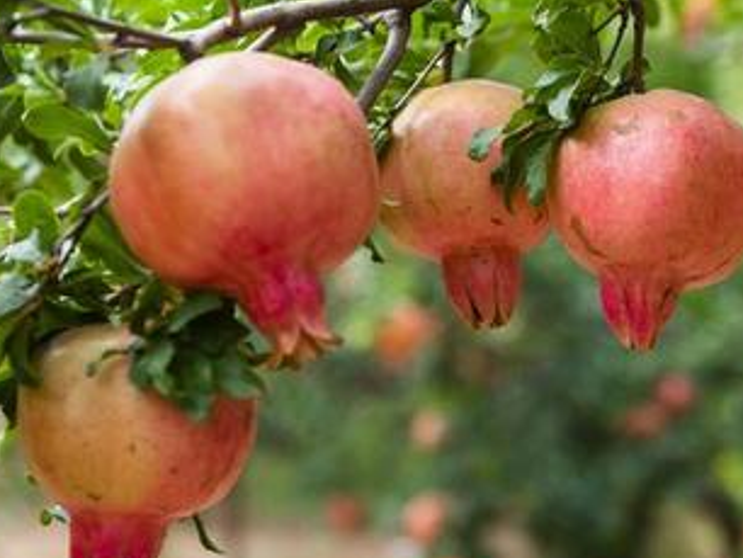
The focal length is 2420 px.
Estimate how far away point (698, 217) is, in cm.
88.4
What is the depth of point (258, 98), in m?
0.783
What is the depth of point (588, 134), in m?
0.903
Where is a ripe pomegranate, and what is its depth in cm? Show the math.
Position in the image: (248, 188)
Edges: (193, 64), (321, 350)
Size in pixels = √((321 - 193)² + (350 - 64)²) = 313 px
Actual size ≈ 10.2 cm
Depth = focal length · actual size / size in pixels = 2420 · 10.2 / 313 = 78.9 cm
